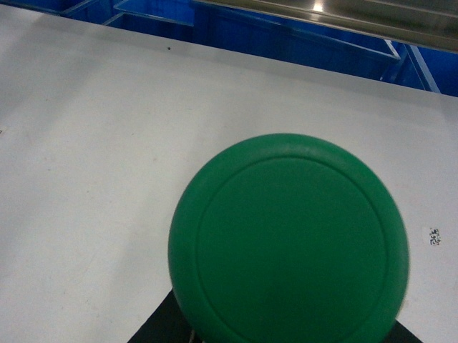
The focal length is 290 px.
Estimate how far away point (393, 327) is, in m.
0.072
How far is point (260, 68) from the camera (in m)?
0.408
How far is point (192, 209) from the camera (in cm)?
7.0
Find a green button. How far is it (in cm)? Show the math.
Position in the image: (289, 243)
Opposite edges: (169, 238), (406, 238)
Size in the image = 406 − 169 = 237 px
Real size ≈ 5.8 cm
Distance = focal length × real size / size in the image = 290 × 5.8 / 237 = 7.1 cm
